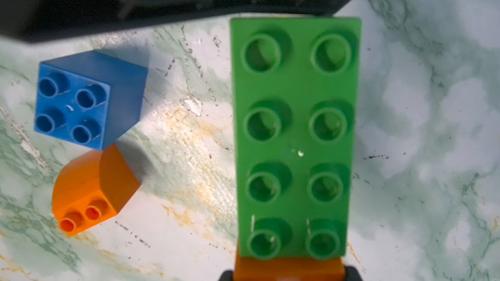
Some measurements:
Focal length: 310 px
Operator: If a photographer sorted just the green brick seen at x=293, y=58 and the blue square brick seen at x=89, y=87 into near and far layers, would the green brick seen at x=293, y=58 go in the foreground or the background?
Robot: the foreground
Operator: If a robot that mixes up left and right were told to grab the one on the left in this view, which of the green brick seen at x=293, y=58 or the blue square brick seen at x=89, y=87 would it grab?
Robot: the green brick
Operator: With sorted(objs, key=lambda o: -o.x), would the blue square brick seen at x=89, y=87 appear before or after a detection at the image's centre column?
Robot: after
Operator: Towing the blue square brick seen at x=89, y=87 and the green brick seen at x=293, y=58 away from the lens together, is the blue square brick seen at x=89, y=87 the trailing one?
Robot: no
Operator: If the orange brick seen at x=96, y=185 shifted slightly left in the frame, would the horizontal distance between the orange brick seen at x=96, y=185 and the green brick seen at x=293, y=58 shrink?
Robot: no
